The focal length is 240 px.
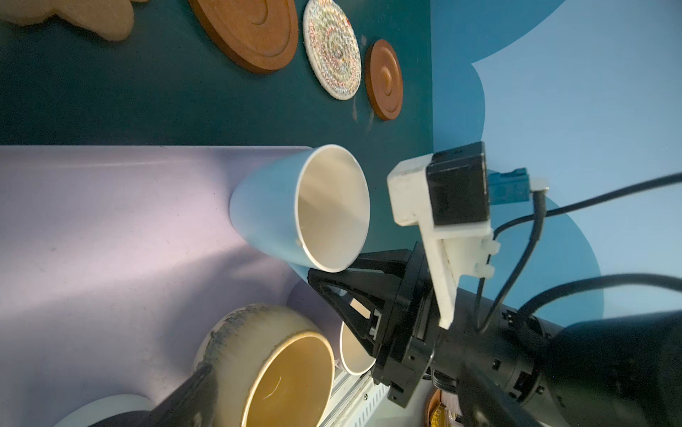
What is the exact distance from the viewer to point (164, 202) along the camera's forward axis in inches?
6.85

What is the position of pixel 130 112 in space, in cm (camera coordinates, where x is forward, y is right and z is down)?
(15.9, -13.7, -7.7)

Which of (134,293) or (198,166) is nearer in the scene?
(134,293)

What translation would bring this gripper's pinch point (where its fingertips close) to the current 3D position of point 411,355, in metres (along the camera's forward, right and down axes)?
(0.050, 0.046, 0.017)

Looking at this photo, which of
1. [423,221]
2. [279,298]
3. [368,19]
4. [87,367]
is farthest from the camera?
[368,19]

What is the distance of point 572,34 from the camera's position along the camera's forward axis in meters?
0.443

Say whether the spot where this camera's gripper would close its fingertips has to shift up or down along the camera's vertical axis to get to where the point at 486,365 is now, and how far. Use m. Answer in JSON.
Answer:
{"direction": "down", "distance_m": 0.023}

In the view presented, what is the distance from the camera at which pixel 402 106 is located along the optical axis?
0.450 meters

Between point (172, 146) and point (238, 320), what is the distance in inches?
5.10

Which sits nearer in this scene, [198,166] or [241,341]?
[241,341]

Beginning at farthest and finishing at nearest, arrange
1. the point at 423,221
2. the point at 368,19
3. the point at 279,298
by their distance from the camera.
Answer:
the point at 368,19 > the point at 279,298 > the point at 423,221

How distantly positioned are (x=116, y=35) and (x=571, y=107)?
0.683 m

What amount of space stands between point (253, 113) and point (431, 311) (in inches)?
8.61

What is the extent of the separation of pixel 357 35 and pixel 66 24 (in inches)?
12.30

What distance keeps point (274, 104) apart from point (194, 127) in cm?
8.5

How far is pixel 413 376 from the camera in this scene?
14.7cm

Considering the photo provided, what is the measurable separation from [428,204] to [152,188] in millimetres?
183

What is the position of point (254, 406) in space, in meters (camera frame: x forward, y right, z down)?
(0.201, -0.069, 0.134)

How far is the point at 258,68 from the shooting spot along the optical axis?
0.713 feet

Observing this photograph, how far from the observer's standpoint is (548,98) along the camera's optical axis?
0.479 metres

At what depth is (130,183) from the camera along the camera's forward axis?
0.520ft

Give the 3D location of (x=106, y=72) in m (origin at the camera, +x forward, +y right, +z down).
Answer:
(0.149, -0.144, -0.096)

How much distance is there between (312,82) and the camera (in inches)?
10.96

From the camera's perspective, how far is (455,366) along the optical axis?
15.2cm

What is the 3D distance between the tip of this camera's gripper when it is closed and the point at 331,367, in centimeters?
11.2

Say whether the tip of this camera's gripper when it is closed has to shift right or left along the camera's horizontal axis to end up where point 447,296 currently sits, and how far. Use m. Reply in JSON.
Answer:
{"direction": "right", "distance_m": 0.065}

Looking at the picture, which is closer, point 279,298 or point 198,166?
point 198,166
